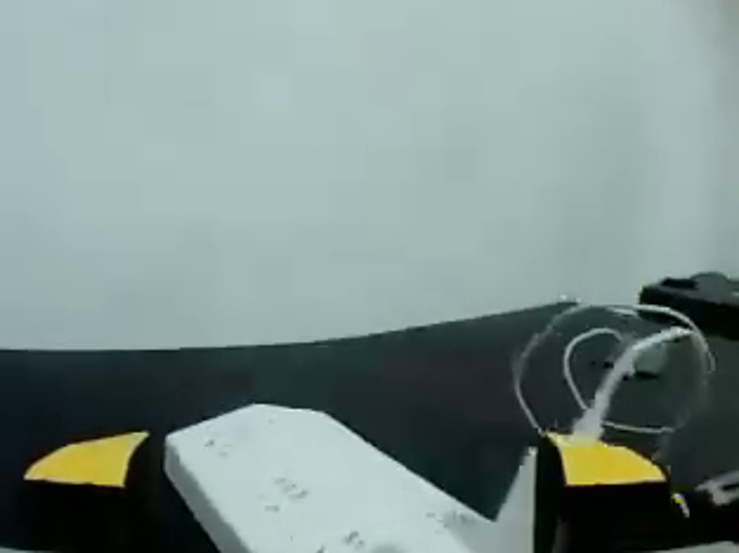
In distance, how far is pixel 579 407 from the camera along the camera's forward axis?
410mm

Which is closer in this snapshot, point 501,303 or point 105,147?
point 105,147

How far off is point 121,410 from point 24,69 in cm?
26.2

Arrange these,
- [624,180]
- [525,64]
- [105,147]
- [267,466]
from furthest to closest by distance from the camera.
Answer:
[624,180] → [525,64] → [105,147] → [267,466]

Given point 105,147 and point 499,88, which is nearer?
point 105,147

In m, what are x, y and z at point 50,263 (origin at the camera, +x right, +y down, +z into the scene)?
(-0.252, -0.004, 0.339)

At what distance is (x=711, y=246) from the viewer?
1917mm

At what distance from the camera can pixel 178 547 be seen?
187 millimetres

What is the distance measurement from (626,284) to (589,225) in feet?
1.084

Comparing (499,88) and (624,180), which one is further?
(624,180)

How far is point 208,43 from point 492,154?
43.5cm

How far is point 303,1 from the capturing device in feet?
1.426

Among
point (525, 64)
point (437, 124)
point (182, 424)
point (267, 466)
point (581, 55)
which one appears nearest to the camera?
point (267, 466)

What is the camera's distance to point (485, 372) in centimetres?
48.7

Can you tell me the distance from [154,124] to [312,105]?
0.164 metres

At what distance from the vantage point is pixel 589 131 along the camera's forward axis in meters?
0.875

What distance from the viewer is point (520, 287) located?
0.800 meters

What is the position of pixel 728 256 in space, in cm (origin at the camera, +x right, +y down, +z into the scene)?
(183.1, -4.3, 206.0)

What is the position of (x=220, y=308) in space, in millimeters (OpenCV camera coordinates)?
(-138, 31, 453)

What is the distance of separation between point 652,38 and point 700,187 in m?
0.771

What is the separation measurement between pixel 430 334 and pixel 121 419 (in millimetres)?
398

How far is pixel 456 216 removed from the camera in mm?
652

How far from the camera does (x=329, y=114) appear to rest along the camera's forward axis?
0.486m
